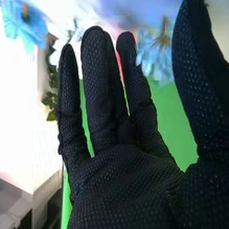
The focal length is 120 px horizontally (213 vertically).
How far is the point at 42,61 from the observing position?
294.5cm

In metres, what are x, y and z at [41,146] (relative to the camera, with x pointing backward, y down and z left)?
(-3.195, 0.492, 1.975)

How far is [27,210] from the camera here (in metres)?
3.010

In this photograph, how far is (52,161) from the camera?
11.941 feet

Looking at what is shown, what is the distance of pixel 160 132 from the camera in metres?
0.787

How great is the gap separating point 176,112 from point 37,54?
3.130 metres

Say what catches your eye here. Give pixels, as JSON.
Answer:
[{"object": "blurred white flower", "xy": [72, 29]}, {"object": "paler blue flower", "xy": [156, 55]}]

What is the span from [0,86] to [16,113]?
1.694 ft

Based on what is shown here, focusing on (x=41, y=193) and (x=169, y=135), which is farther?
(x=41, y=193)

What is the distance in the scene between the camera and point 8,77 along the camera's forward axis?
2867mm

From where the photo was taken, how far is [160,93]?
77.6 cm

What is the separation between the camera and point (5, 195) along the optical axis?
3.137 metres

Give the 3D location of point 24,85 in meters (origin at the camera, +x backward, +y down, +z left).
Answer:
(-2.859, -0.398, 2.175)

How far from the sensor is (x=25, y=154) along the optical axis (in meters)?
3.003

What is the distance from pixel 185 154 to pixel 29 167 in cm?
352.1

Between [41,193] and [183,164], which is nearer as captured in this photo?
[183,164]

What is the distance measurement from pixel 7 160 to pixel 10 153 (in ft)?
0.493

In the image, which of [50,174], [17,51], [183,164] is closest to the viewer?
[183,164]
